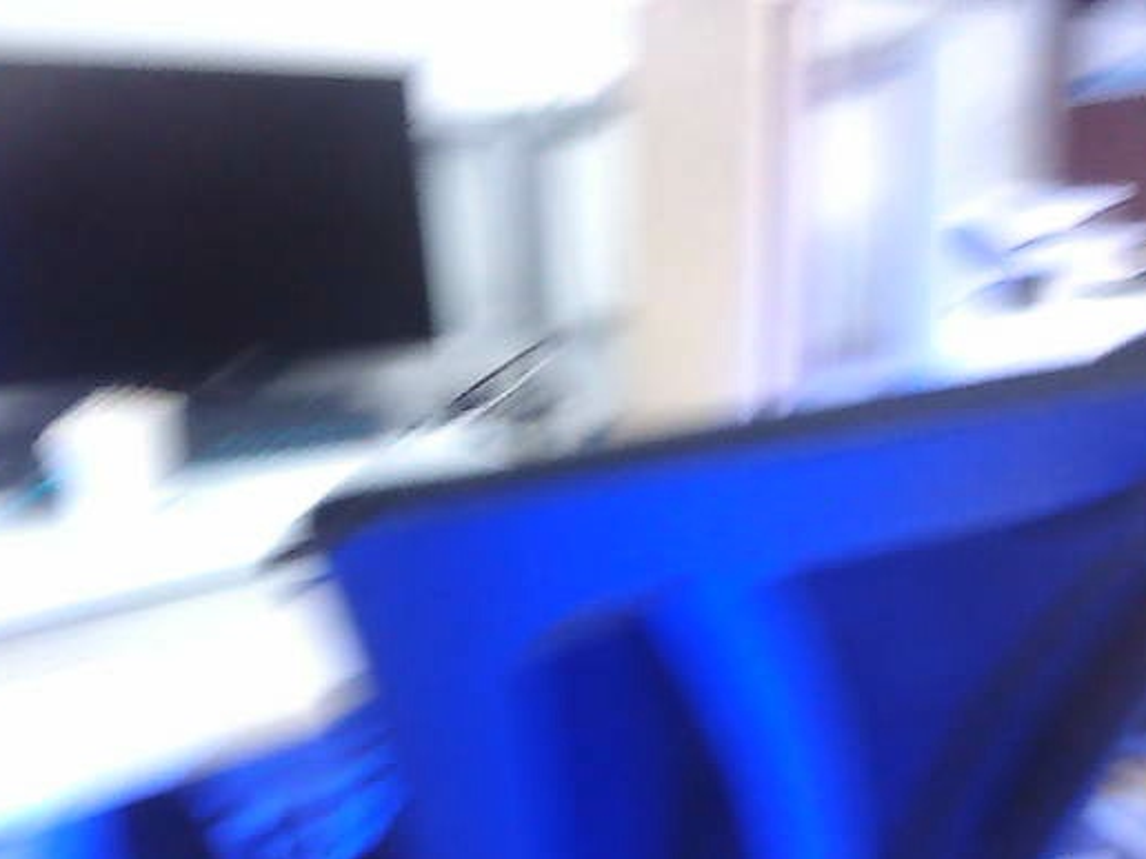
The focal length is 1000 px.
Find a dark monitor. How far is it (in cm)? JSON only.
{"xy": [149, 211], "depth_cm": 99.9}
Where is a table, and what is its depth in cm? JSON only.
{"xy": [16, 713], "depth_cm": 65.2}
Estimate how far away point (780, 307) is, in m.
0.966
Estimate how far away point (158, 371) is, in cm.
105.3
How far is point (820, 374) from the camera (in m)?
1.020
